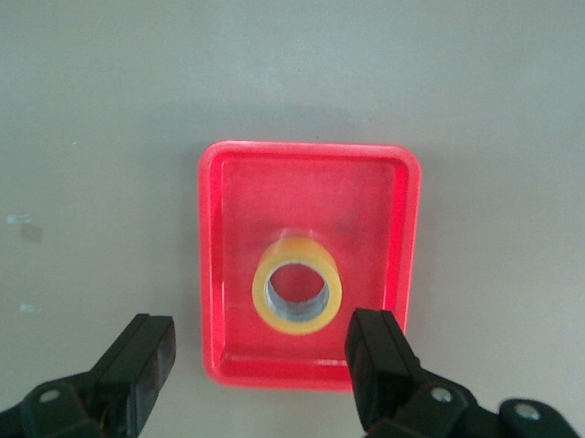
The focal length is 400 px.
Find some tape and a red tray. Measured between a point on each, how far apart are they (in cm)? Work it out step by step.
Tape: at (303, 318), depth ≈ 49.8 cm
Red tray: at (344, 195), depth ≈ 50.4 cm
Difference in the image plane ≈ 16.3 cm
Depth difference = 50.4 - 49.8 = 0.6 cm
Distance = √(difference in the image plane² + depth difference²) = √(16.3² + 0.6²) = 16.3 cm
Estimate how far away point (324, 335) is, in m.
0.548
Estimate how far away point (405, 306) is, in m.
0.504
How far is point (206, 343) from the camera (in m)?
0.528
